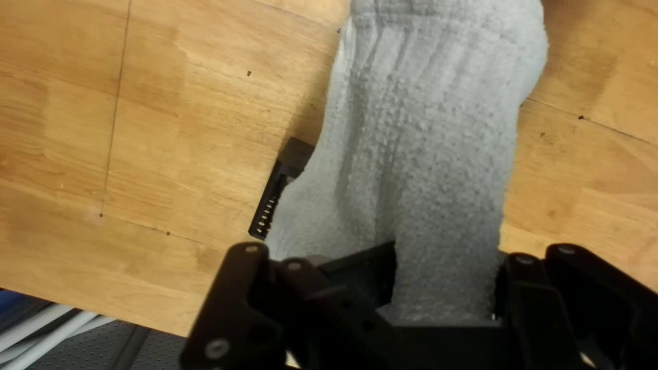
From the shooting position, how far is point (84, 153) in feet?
1.517

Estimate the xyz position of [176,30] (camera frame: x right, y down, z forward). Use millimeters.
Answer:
(-174, -176, 424)

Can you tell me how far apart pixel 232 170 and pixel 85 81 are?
0.195m

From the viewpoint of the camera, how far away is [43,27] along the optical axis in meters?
0.423

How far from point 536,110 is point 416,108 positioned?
15.44 inches

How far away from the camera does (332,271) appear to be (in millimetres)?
116

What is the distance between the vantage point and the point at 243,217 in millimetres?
486

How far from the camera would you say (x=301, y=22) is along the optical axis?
0.422m

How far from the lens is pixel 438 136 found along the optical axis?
127 mm

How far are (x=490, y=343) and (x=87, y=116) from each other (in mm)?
504

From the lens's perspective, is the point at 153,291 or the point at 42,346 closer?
the point at 153,291

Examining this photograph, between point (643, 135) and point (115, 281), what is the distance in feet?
2.295

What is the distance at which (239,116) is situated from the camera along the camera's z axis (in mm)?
451

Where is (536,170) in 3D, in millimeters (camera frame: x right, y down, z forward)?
(258, -20, 471)

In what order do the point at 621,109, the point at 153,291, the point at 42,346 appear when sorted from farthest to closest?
the point at 42,346 > the point at 153,291 > the point at 621,109

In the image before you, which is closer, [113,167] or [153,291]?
[113,167]

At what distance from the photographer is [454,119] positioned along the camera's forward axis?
127 millimetres

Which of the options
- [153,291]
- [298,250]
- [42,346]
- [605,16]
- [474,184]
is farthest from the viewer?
[42,346]

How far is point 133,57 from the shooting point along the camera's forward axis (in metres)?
0.432

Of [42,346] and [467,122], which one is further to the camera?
[42,346]

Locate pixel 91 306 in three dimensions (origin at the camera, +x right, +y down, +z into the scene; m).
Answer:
(-0.330, 0.165, 0.522)

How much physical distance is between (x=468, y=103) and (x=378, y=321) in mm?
81

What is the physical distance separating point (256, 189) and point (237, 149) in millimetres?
55
